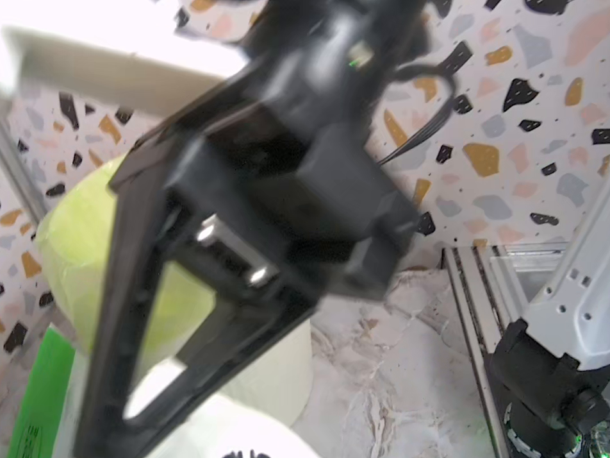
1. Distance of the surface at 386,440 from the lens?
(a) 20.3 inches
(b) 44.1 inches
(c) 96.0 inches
a
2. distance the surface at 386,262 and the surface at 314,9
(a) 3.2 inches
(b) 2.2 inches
a
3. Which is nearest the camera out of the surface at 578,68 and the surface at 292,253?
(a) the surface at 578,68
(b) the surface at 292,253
b
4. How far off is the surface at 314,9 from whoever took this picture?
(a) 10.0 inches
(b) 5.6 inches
b
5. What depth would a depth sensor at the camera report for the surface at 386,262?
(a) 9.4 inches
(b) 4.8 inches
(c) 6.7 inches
b
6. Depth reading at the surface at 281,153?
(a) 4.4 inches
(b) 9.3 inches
a
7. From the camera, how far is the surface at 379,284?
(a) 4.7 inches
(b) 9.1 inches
a
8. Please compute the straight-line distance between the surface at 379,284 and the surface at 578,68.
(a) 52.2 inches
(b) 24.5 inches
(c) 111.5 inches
b
